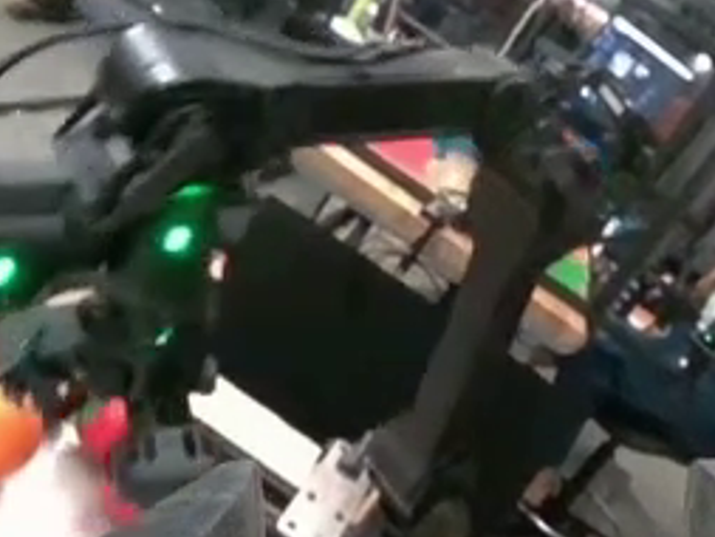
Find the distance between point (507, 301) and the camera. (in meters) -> 0.61 meters.
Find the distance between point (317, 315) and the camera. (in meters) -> 1.98 meters.
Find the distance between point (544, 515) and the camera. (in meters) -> 2.68 meters.
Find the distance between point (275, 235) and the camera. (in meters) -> 2.05 meters.
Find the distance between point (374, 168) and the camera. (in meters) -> 2.14 meters.
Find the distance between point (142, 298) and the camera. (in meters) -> 0.46 meters.
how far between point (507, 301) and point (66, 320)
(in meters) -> 0.28 meters.
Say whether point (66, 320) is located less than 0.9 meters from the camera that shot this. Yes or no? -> Yes.
